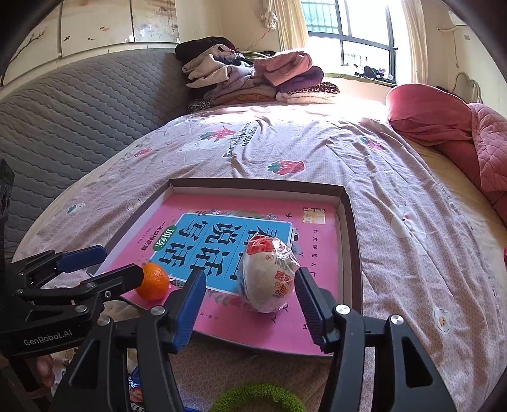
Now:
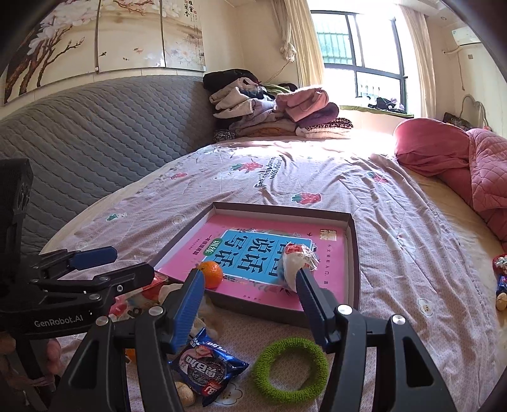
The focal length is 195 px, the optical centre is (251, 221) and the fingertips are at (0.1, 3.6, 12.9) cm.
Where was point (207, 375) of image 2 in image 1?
out of view
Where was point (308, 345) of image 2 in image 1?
[279, 398]
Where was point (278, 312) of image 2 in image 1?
[242, 338]
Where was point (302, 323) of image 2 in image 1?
[275, 353]
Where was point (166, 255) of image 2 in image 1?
[112, 253]
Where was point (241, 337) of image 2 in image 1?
[192, 373]
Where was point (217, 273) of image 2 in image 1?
[159, 280]
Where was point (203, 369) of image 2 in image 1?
out of view
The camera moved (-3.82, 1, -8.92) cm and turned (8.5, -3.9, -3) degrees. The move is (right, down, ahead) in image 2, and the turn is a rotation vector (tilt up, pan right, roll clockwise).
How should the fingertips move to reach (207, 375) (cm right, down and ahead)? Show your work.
Match in image 1: out of view, so can't triangulate
Depth by eye ≈ 14.3 cm
Right of the camera ≈ -4.3 cm
Down from the camera ≈ 15.1 cm
Offset = (right, down, depth) - fingertips = (-4.3, 15.1, 14.3) - (0.1, 3.6, 12.9) = (-4.4, 11.5, 1.4) cm
Would the fingertips close on that exact spot? no
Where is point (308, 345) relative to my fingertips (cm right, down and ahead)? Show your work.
Match in image 1: (279, 398)
Lens distortion: too large to triangulate
Depth by eye ≈ 16.0 cm
Right of the camera ≈ 5.6 cm
Down from the camera ≈ 12.4 cm
Offset = (right, down, depth) - fingertips = (5.6, 12.4, 16.0) - (0.1, 3.6, 12.9) = (5.5, 8.8, 3.1) cm
Would the fingertips close on that exact spot? no
